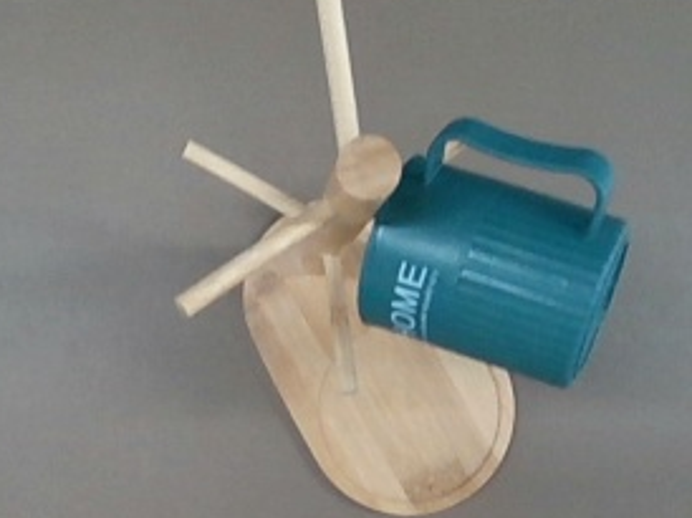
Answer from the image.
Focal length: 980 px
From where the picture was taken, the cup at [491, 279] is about 16.0 inches away.
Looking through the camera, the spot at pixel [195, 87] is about 26.1 inches away.
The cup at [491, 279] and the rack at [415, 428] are 10.1 inches apart.
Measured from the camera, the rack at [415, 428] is 25.2 inches away.
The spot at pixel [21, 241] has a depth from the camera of 25.1 inches.
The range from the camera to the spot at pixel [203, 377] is 25.2 inches.
